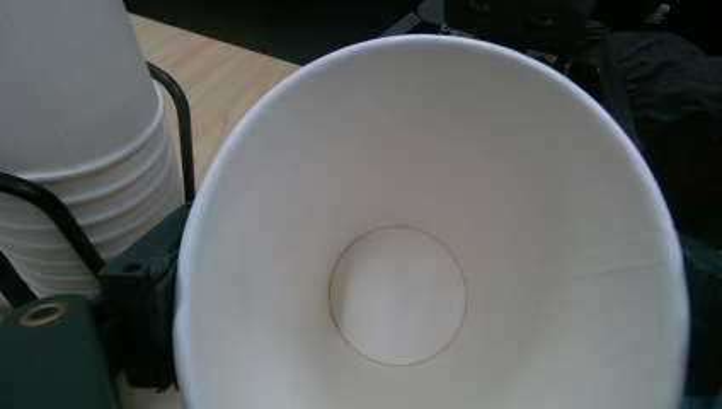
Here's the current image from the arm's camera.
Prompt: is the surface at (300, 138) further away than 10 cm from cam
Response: No

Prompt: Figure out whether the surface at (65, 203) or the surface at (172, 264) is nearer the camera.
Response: The surface at (172, 264)

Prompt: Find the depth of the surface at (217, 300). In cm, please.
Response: Around 6.9 cm

